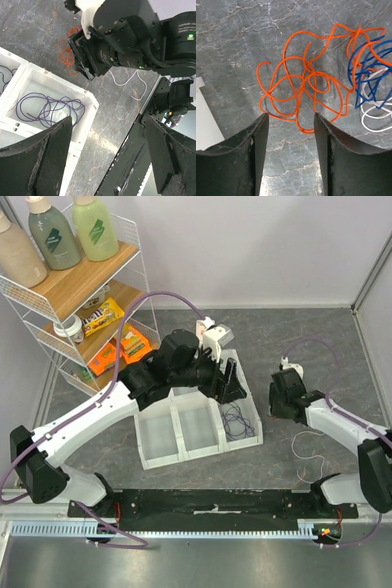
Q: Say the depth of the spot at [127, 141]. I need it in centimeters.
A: Roughly 45.8 cm from the viewpoint.
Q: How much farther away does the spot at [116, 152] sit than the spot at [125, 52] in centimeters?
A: My estimate is 21.5 cm.
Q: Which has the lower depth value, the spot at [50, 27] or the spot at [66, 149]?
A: The nearer one is the spot at [66, 149].
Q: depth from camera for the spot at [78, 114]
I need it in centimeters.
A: The camera is 41.2 cm from the spot at [78, 114].
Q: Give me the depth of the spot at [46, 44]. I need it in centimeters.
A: It's 41.7 cm away.
